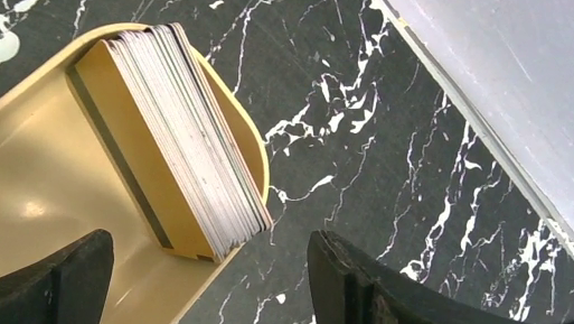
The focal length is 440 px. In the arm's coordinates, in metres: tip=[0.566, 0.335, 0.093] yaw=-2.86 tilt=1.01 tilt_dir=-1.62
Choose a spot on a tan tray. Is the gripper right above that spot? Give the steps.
Tan tray: at (25, 182)
Going straight down, the gripper lands at: (185, 233)
Offset right in the picture ≈ -0.053 m
Offset up in the picture ≈ 0.021 m
Picture right, in the arm's axes = (cos(yaw), sin(yaw)) = (cos(-2.86), sin(-2.86)) = (-0.961, -0.278)
Picture up, in the arm's axes = (-sin(yaw), cos(yaw)) = (0.278, -0.961)
Move = offset right × picture right + offset up × picture up = -0.053 × (-0.961, -0.278) + 0.021 × (0.278, -0.961) = (0.057, -0.005) m
Target = tip + move = (0.566, 0.335) + (0.057, -0.005) = (0.623, 0.330) m
Distance to move = √(0.057² + (-0.005)²) = 0.057 m
Lined up (within 0.02 m)? 0.057 ≥ 0.02, so no
